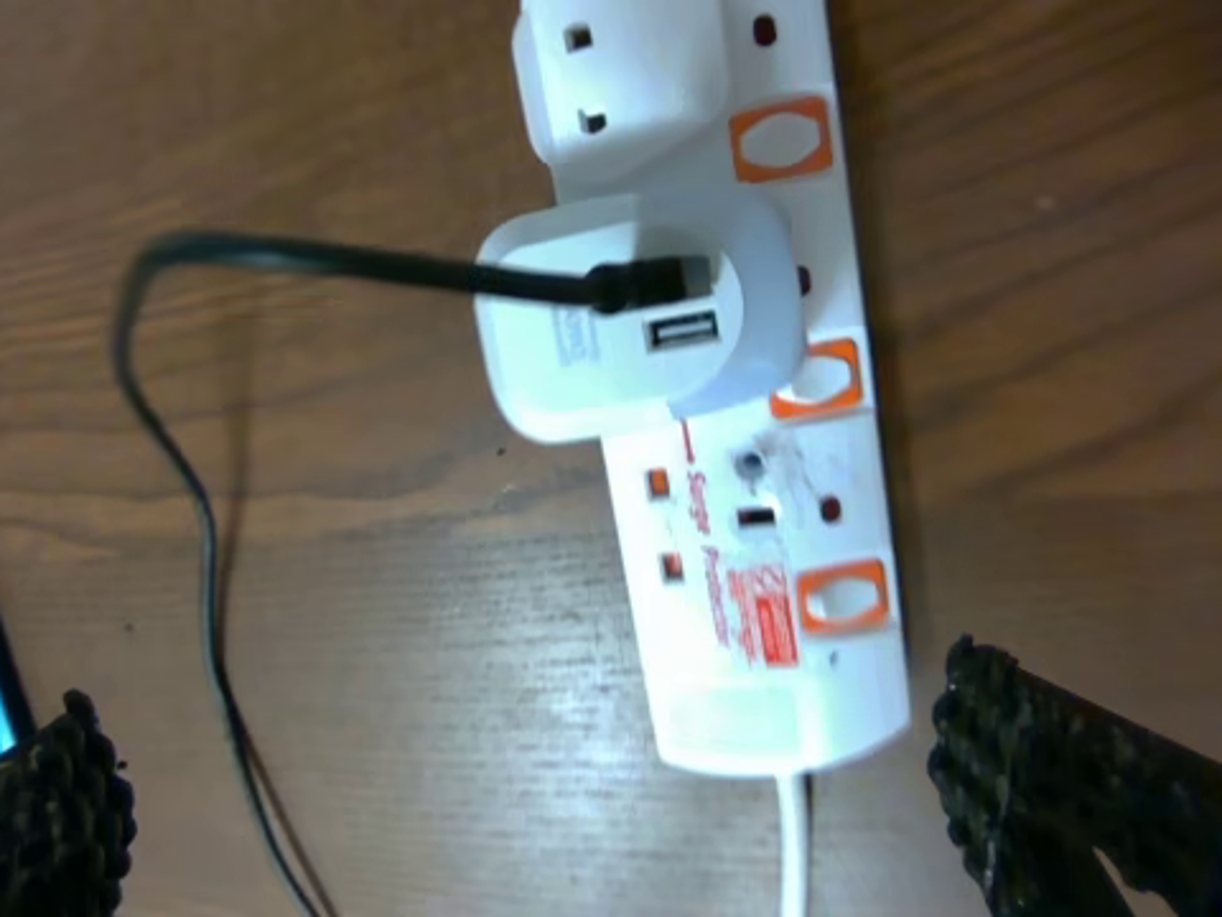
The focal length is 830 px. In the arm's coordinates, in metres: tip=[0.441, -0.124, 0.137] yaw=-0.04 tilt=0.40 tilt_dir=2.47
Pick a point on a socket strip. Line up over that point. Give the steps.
Socket strip: at (752, 518)
Going straight down, the gripper lands at: (659, 506)
Gap right in the image ≈ 0.023 m
Gap up in the image ≈ -0.001 m
Image right, in the arm's axes = (cos(yaw), sin(yaw)) = (cos(-0.04), sin(-0.04)) = (0.999, -0.040)
Image up, in the arm's axes = (-sin(yaw), cos(yaw)) = (0.040, 0.999)
Move = gap right × image right + gap up × image up = 0.023 × (0.999, -0.040) + (-0.001) × (0.040, 0.999) = (0.023, -0.002) m
Target = tip + move = (0.441, -0.124) + (0.023, -0.002) = (0.464, -0.126) m
Length of the move = √(0.023² + (-0.002)²) = 0.023 m
Lined up to begin with (within 0.02 m)? 0.023 ≥ 0.02, so no
